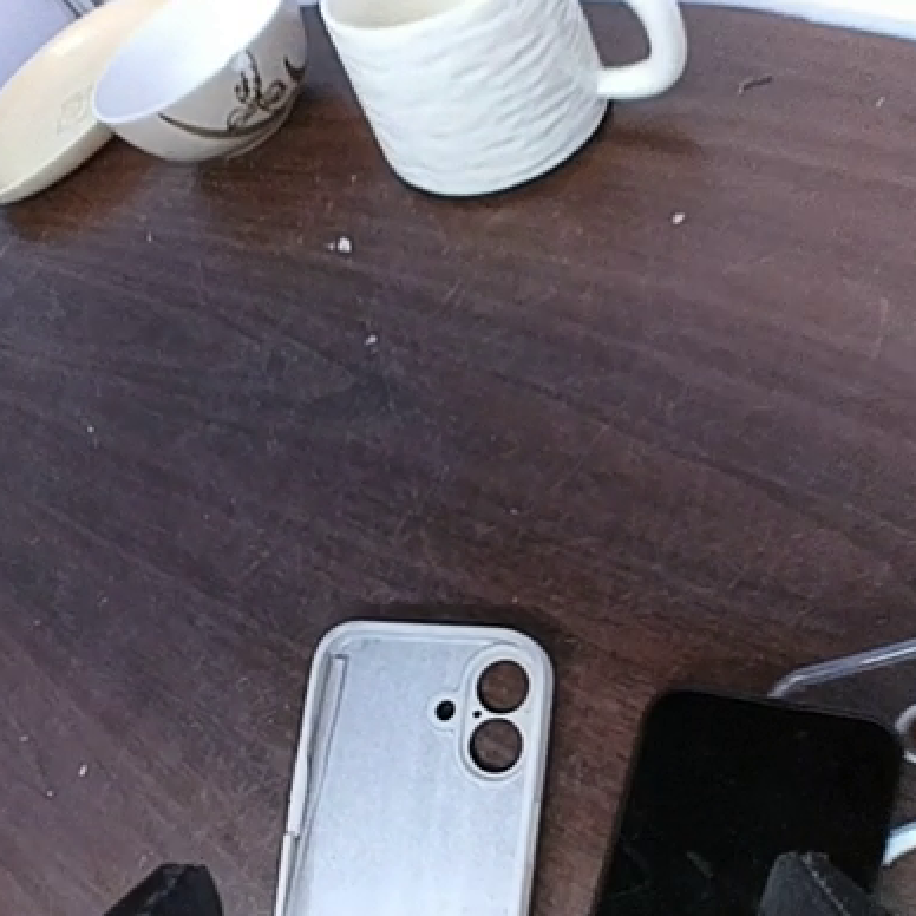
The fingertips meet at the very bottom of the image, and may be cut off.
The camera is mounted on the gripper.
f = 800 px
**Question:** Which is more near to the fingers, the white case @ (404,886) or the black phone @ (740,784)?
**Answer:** the black phone

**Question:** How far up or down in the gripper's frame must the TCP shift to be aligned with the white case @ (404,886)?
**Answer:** down by 10.7 cm

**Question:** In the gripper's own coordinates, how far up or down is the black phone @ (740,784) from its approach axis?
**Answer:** down by 5.8 cm

